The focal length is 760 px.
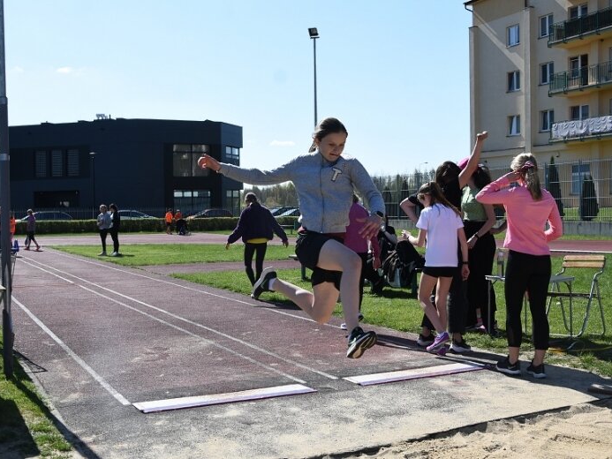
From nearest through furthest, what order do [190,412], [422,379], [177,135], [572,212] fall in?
[190,412] < [422,379] < [572,212] < [177,135]

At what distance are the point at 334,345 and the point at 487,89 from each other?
43.2 meters

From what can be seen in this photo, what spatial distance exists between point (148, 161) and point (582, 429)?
240 feet

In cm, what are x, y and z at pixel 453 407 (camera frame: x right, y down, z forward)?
(119, 144, 612)

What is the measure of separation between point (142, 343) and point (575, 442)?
18.1 ft

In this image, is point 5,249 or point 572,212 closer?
point 5,249

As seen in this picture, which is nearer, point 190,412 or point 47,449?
point 47,449

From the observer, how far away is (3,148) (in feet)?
24.8

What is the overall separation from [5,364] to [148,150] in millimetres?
70322

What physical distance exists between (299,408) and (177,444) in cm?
126

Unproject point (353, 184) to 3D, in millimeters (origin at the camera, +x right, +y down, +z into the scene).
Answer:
(409, -383, 6492)

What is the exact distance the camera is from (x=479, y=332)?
9.76 metres

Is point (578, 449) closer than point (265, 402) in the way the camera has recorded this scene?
Yes

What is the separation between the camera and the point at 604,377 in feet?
23.6

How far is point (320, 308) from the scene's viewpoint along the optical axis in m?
6.62

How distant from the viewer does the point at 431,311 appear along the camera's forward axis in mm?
8514

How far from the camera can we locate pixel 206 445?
16.9 feet

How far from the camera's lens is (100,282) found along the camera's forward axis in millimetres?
17846

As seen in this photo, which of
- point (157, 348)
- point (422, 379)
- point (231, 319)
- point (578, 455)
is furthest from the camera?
point (231, 319)

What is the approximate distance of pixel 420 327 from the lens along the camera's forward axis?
33.3 feet

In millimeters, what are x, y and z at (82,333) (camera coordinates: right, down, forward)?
(-2994, 1391, 10097)

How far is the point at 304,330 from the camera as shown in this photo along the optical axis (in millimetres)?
10172

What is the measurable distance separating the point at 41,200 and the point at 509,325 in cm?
7659
